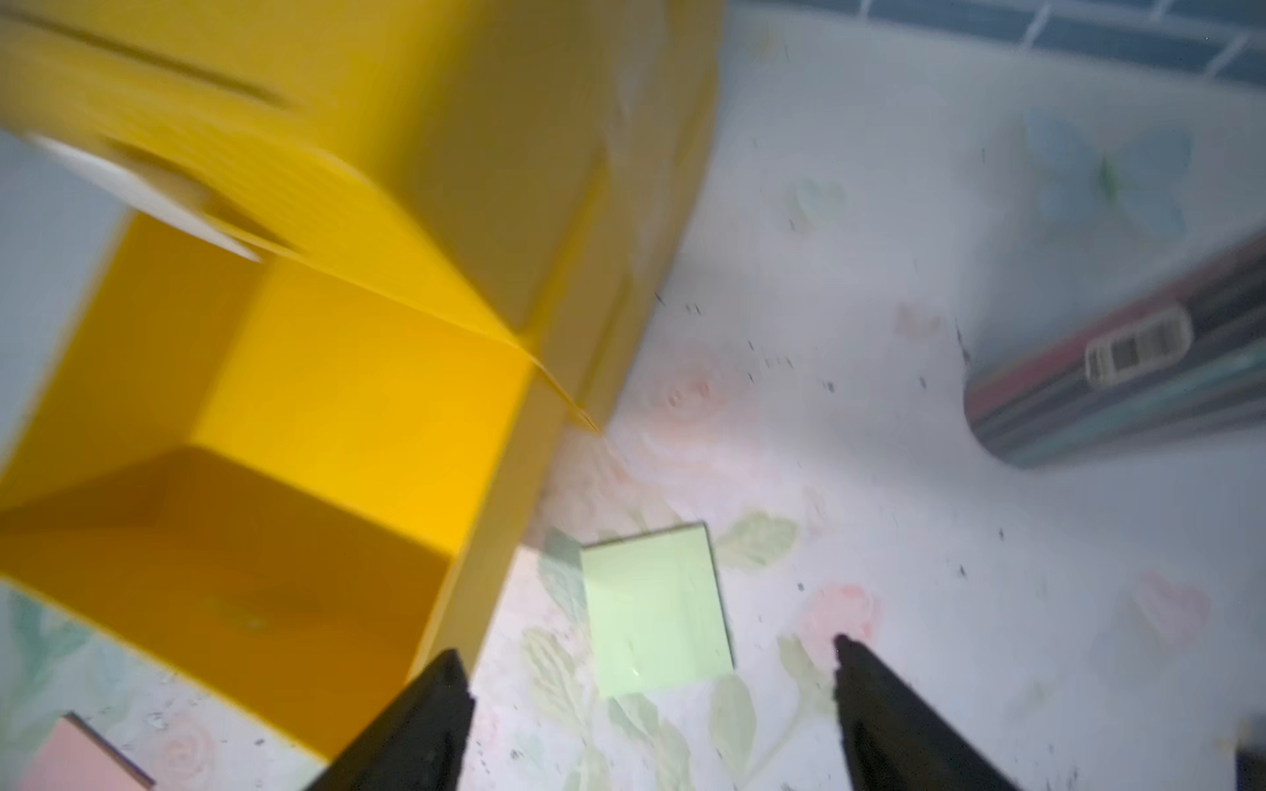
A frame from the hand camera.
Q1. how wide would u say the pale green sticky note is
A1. 0.079 m.

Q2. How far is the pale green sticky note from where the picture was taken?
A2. 0.265 m.

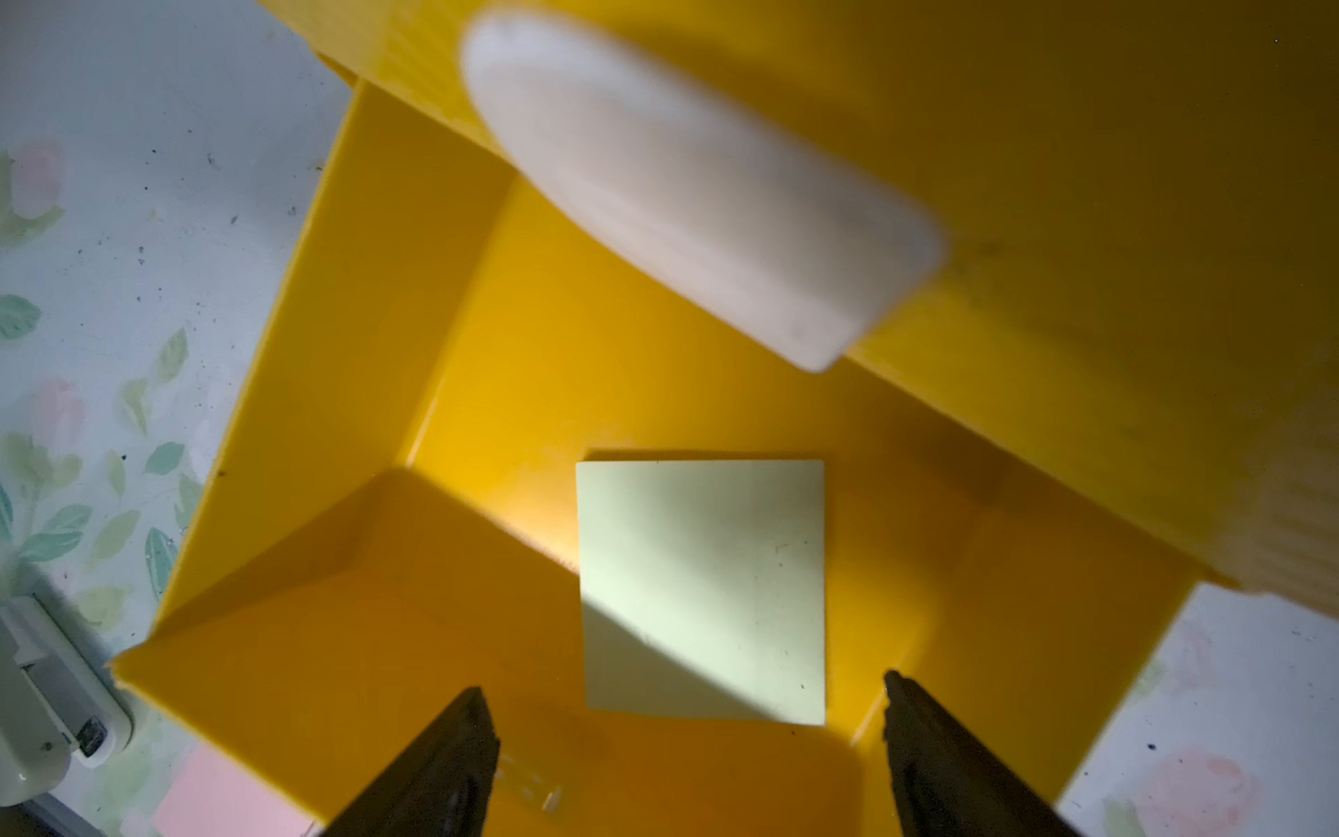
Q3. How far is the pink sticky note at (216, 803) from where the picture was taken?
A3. 0.258 m.

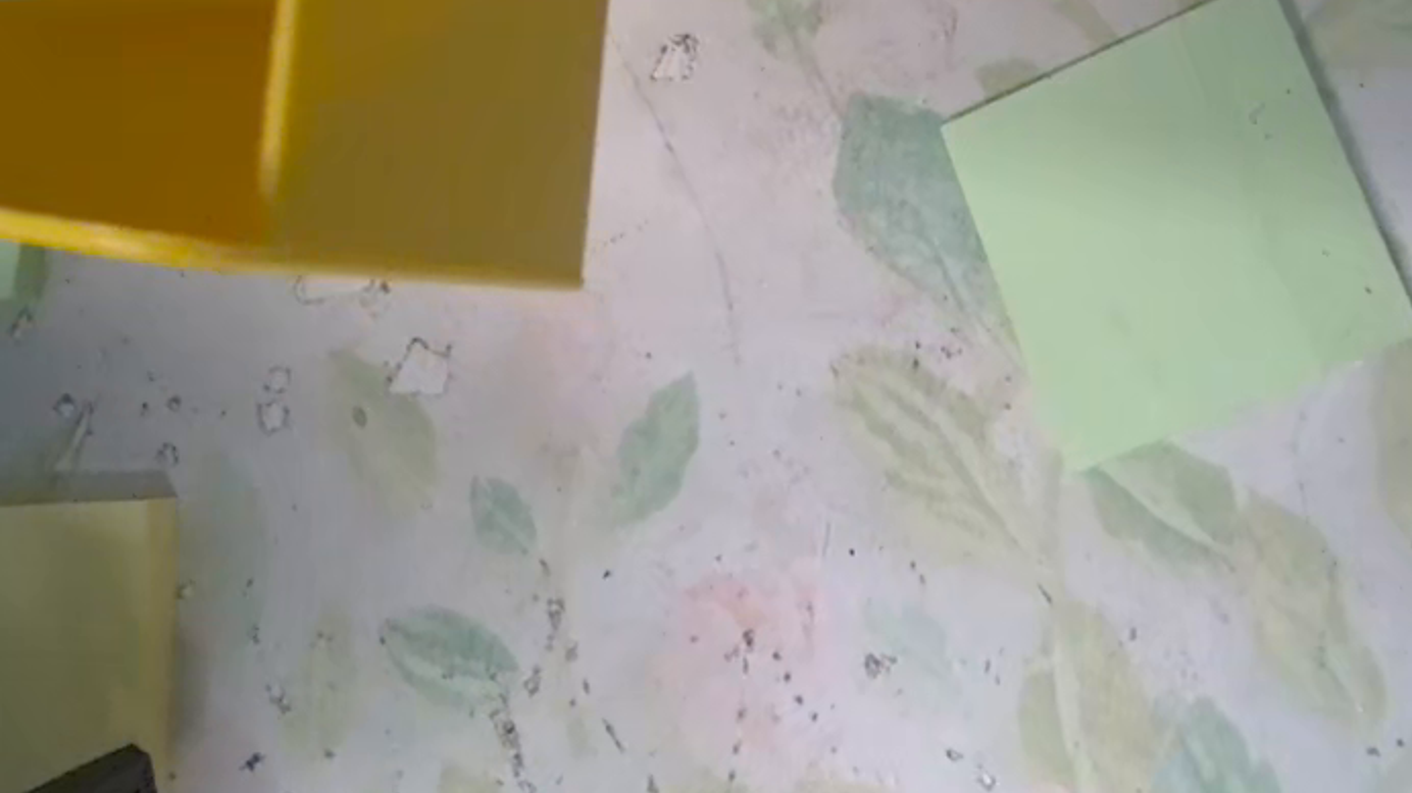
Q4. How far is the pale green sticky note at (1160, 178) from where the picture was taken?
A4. 0.294 m.

